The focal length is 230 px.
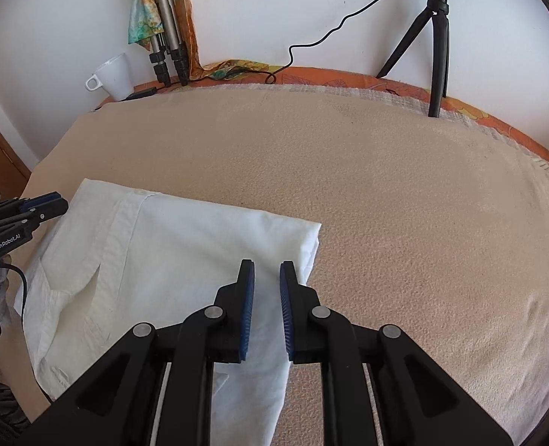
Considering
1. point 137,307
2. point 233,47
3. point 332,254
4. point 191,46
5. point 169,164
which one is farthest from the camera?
point 233,47

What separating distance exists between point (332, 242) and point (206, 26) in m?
0.405

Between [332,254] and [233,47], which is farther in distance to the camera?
[233,47]

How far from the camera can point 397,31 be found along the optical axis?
225 millimetres

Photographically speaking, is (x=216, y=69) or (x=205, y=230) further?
(x=216, y=69)

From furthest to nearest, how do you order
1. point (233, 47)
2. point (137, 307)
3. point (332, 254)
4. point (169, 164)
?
point (233, 47)
point (169, 164)
point (332, 254)
point (137, 307)

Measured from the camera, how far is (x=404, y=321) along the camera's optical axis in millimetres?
128

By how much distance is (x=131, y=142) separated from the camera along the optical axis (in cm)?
25.4

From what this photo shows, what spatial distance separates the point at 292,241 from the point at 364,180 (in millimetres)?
97

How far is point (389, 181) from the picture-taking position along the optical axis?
184mm

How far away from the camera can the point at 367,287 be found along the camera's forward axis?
0.469 feet

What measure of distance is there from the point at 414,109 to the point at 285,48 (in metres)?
0.231

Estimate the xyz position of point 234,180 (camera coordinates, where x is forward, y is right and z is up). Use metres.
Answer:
(0.198, -0.034, 0.037)

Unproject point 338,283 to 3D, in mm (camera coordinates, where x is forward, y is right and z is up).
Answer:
(147, 42, -41)

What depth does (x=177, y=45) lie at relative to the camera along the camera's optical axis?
0.275m

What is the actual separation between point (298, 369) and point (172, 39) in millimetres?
453

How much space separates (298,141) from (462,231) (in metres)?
0.179

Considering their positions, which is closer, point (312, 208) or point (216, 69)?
point (312, 208)

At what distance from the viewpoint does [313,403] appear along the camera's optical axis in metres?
0.109

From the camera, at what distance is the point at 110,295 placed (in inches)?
4.92

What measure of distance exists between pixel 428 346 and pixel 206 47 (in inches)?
20.01

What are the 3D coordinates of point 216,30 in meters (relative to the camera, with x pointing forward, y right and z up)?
(0.288, -0.097, 0.332)

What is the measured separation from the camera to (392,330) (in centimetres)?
6.7
